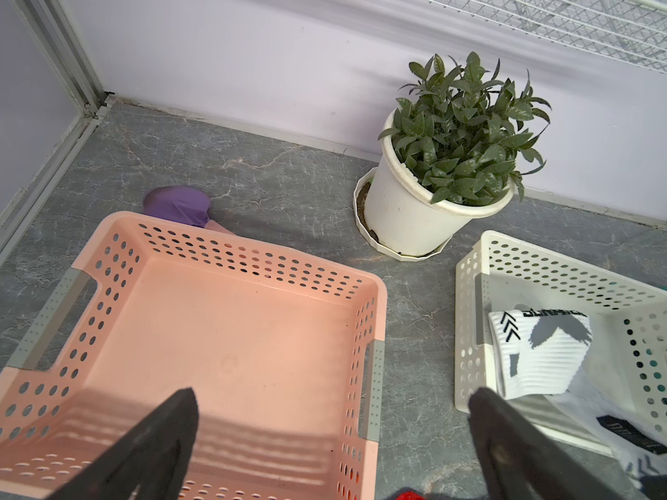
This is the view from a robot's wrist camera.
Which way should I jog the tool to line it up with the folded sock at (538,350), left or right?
Hmm, right.
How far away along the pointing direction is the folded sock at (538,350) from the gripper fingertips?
Approximately 6.9 inches.
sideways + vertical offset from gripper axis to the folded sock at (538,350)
The gripper should go 9.6 inches right and 6.3 inches down.
